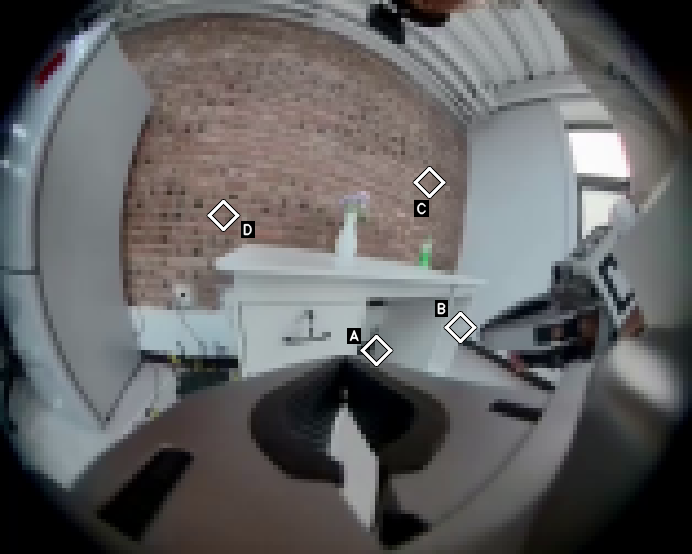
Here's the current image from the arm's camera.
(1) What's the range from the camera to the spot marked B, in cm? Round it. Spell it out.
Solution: Ninety centimetres.
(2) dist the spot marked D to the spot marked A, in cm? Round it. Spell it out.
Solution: One hundred twenty-nine centimetres.
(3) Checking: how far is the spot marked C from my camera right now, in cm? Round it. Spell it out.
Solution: One hundred nineteen centimetres.
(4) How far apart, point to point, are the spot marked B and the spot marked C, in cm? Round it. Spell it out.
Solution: One hundred fifteen centimetres.
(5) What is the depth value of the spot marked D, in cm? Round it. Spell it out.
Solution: Sixty-seven centimetres.
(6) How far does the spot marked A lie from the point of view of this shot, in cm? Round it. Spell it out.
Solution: One hundred fifteen centimetres.
